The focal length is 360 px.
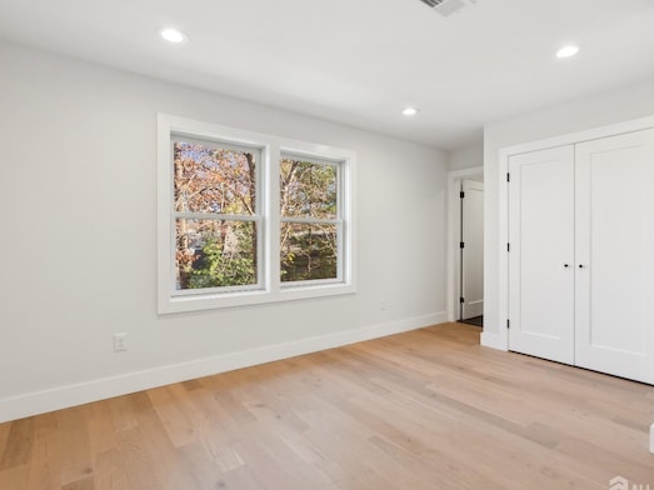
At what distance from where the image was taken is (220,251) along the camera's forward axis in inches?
134

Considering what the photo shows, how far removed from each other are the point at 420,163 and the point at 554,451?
12.0 feet

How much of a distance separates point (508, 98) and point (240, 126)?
2.48 meters

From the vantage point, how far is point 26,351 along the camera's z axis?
249 cm

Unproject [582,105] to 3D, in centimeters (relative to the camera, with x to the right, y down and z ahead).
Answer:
(235, -128, 321)

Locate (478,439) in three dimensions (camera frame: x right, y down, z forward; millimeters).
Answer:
(893, 1144, 2063)

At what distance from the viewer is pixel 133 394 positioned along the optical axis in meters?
2.80

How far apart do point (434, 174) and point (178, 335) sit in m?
3.79

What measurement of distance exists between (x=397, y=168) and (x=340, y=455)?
3470mm

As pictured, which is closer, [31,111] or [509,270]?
[31,111]

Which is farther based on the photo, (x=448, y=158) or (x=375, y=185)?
(x=448, y=158)

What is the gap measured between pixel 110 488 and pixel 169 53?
8.63 ft

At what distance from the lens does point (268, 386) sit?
2.91m

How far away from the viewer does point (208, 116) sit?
320 cm

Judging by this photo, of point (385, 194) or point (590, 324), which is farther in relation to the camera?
point (385, 194)

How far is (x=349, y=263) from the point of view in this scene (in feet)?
13.6

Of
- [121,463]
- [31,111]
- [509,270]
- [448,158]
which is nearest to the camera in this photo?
[121,463]

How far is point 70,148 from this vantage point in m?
2.64

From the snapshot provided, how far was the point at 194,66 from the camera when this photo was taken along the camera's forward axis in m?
2.76

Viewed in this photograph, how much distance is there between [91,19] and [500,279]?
160 inches

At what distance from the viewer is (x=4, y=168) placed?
2.44 m

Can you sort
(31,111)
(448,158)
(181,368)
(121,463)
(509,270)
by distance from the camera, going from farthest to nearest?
1. (448,158)
2. (509,270)
3. (181,368)
4. (31,111)
5. (121,463)

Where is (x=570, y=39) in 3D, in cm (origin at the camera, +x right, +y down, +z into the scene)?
(160, -135, 230)
